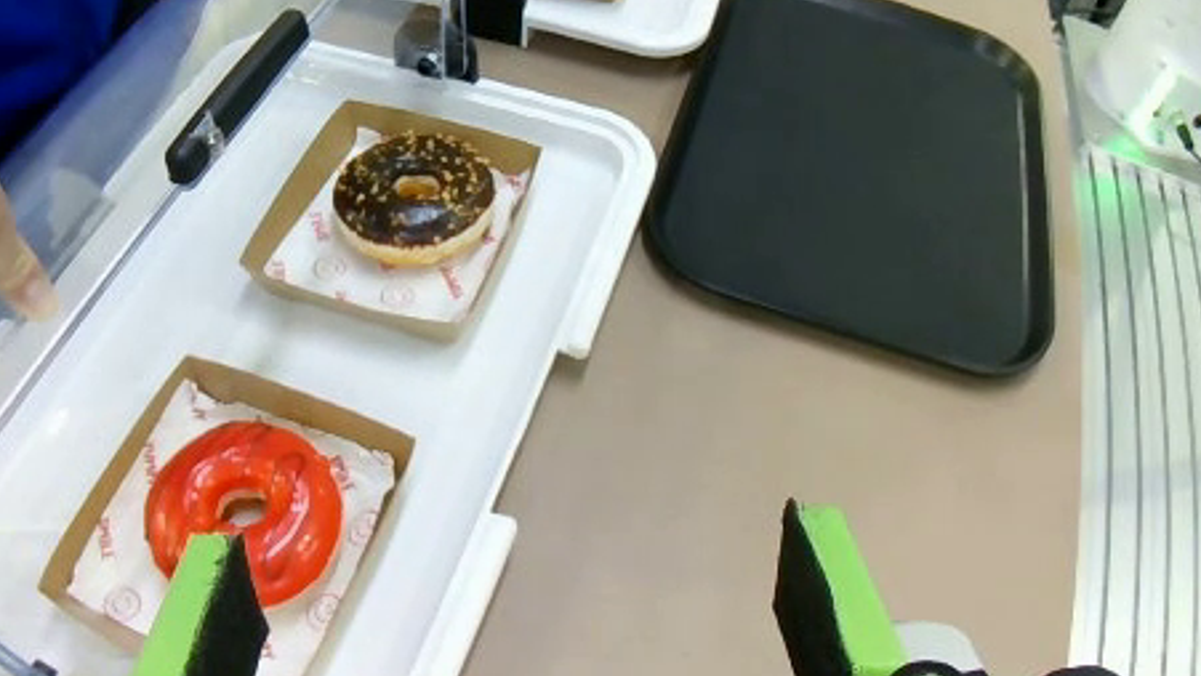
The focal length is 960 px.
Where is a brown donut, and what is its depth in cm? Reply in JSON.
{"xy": [416, 195], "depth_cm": 55.0}
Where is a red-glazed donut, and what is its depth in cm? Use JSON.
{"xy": [243, 461], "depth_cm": 43.4}
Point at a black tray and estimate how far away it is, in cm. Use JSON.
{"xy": [853, 163], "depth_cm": 60.7}
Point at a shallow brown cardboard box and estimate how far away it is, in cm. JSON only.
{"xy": [509, 155], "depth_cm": 58.0}
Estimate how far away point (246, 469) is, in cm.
43.3
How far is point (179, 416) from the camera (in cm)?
47.4
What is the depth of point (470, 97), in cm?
61.0
